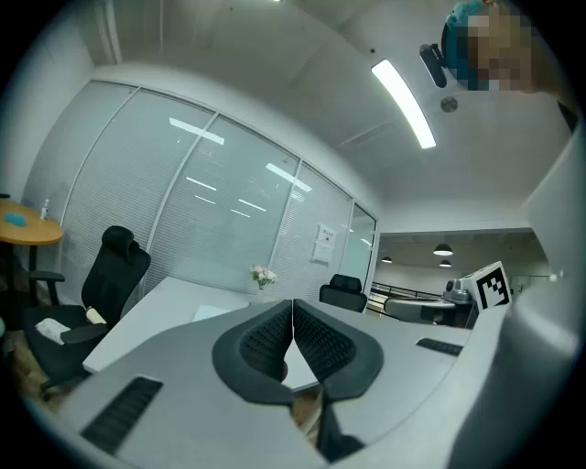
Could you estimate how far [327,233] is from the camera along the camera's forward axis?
75.83 inches

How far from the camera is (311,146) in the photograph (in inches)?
72.64

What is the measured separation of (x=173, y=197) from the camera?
3.265ft

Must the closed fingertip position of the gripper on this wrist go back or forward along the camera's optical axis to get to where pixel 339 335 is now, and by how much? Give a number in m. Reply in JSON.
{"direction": "back", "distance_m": 0.048}

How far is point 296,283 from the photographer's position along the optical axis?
5.408ft

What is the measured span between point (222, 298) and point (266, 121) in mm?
1997

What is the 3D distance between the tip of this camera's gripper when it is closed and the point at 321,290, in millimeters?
1632

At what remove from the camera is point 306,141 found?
1.793 meters

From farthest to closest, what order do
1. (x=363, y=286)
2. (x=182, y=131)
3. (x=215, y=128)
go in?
(x=363, y=286)
(x=215, y=128)
(x=182, y=131)

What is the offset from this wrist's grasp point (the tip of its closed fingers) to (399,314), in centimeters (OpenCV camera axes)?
(14.8, 6.6, 4.5)

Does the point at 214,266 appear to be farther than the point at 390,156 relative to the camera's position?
No

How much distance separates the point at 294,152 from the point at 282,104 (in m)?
0.832

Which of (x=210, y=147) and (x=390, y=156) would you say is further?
(x=390, y=156)

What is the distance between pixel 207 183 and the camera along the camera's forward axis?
115.6cm

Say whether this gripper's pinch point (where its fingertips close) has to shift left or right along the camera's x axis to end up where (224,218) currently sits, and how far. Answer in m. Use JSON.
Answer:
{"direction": "left", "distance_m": 0.645}

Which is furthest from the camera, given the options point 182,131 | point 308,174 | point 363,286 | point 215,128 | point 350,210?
point 363,286

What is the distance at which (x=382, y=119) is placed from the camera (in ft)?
5.622

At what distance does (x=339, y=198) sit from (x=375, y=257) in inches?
66.01

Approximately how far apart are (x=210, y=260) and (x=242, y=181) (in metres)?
0.834

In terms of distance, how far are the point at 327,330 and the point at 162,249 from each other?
143.8 cm

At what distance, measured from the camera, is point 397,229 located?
2.546 m

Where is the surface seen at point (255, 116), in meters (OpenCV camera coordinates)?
(-0.449, -1.412, 1.378)

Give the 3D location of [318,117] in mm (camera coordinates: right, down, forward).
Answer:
(445, -1951, 1946)

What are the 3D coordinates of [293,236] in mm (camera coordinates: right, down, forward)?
(18, 50, 1641)

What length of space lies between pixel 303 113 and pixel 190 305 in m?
2.694

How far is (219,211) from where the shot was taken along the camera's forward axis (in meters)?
1.220
